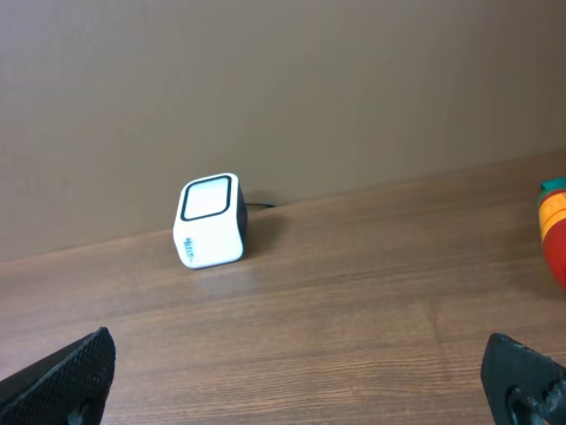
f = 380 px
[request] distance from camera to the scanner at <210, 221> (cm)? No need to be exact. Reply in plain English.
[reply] About 51 cm from the camera.
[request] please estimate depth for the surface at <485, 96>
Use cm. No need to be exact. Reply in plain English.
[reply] It's 55 cm away.
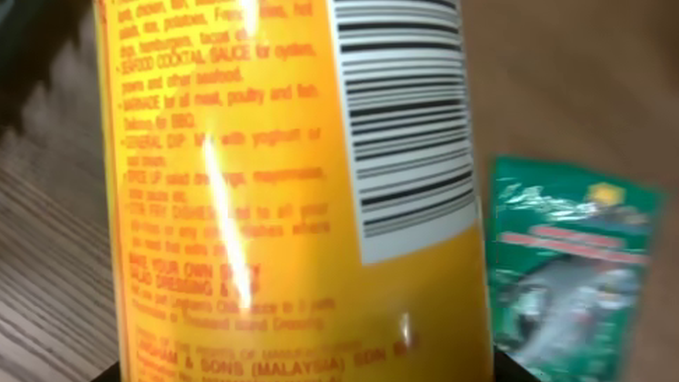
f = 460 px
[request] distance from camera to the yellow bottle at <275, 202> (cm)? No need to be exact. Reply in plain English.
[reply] About 5 cm from the camera.
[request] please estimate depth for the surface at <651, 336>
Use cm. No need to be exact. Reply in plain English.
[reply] It's 38 cm away.
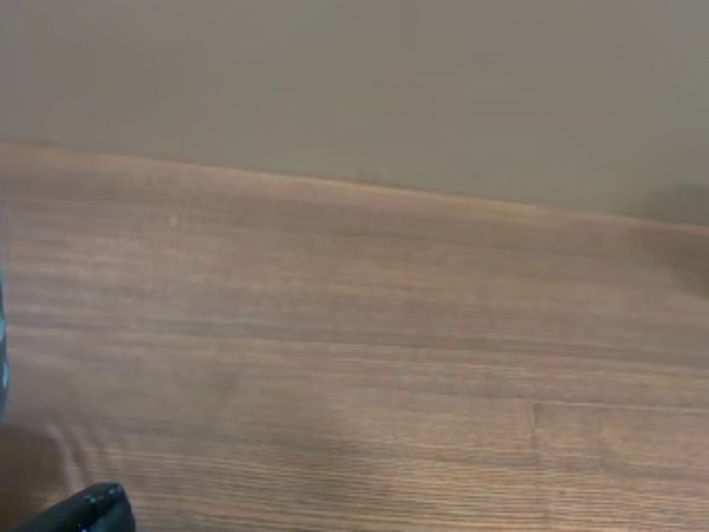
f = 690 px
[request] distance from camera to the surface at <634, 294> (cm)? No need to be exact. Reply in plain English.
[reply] About 49 cm from the camera.
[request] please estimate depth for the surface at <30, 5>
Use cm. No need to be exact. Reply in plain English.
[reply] It's 59 cm away.
